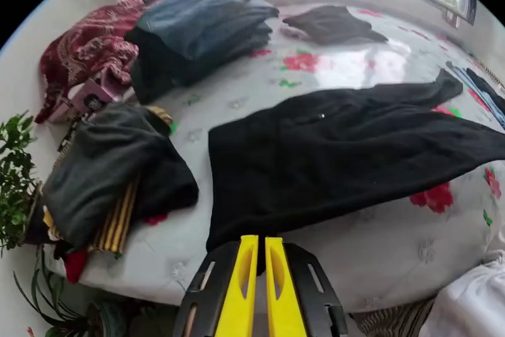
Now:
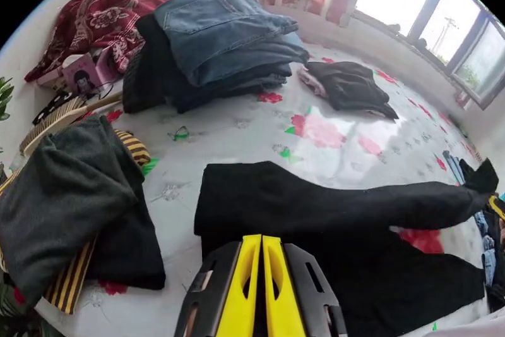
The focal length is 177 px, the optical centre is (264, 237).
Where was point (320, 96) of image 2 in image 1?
[304, 39]
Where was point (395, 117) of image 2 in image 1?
[385, 40]
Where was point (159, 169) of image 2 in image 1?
[181, 126]
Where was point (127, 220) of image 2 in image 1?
[162, 162]
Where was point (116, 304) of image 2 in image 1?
[158, 232]
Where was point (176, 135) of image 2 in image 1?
[189, 101]
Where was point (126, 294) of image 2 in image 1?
[167, 220]
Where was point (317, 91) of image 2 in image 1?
[301, 37]
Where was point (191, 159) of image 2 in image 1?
[206, 111]
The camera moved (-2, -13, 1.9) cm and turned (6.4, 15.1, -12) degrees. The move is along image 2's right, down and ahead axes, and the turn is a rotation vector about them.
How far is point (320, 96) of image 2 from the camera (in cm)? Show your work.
Match in image 1: (304, 39)
Lens distortion: too large to triangulate
Depth by eye ≈ 45.2 cm
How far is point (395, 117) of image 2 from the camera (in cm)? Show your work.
Match in image 1: (385, 40)
Lens distortion: too large to triangulate
Depth by eye ≈ 49.4 cm
